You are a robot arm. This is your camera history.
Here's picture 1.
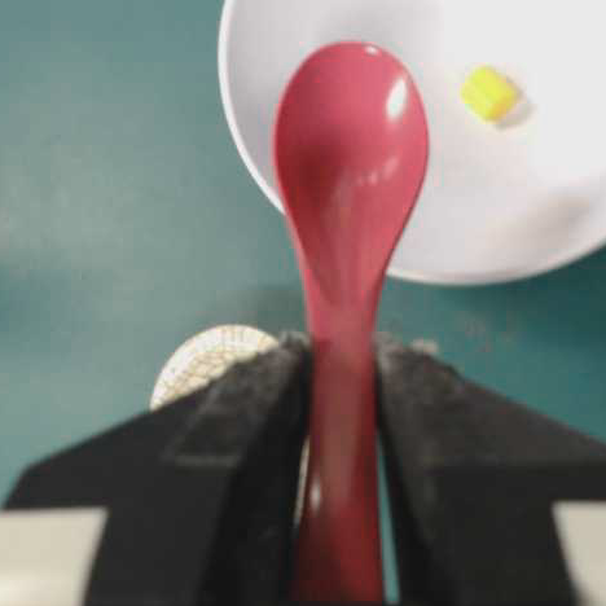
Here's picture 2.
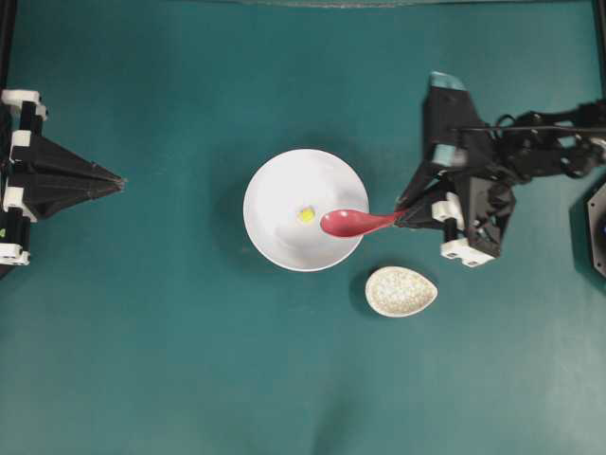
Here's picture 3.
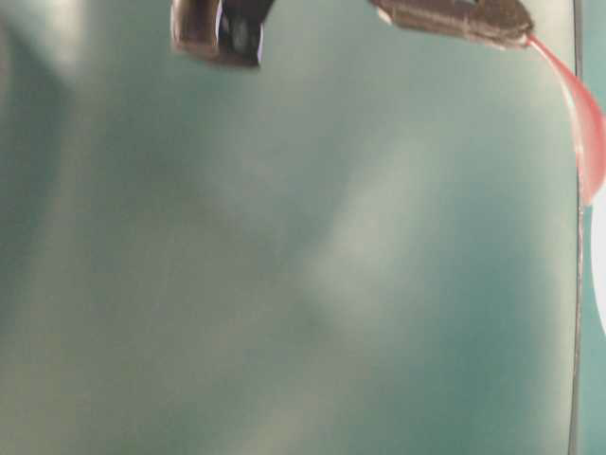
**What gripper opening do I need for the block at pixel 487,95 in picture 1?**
Looks like 18 mm.

